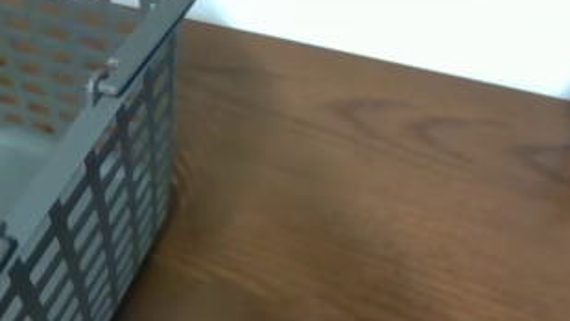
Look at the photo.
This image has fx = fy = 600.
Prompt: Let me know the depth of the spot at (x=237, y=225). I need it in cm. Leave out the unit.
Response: 57.0

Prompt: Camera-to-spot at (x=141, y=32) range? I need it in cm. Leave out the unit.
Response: 30.9

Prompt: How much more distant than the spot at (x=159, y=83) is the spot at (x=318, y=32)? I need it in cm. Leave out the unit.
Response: 36.5

